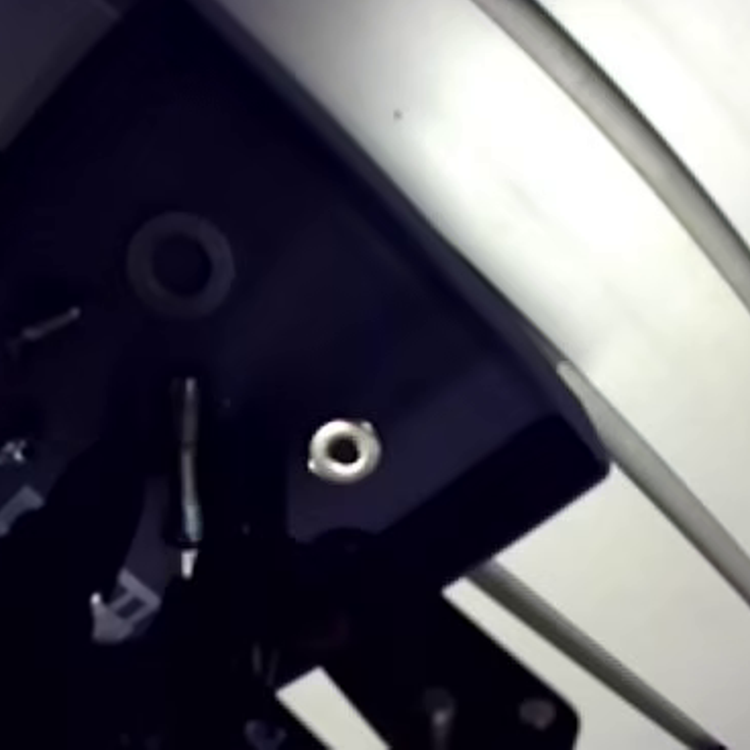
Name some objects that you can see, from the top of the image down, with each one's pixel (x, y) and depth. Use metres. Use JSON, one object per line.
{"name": "metal bolt", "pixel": [43, 329], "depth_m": 0.164}
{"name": "shiny metal nut", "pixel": [341, 451], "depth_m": 0.179}

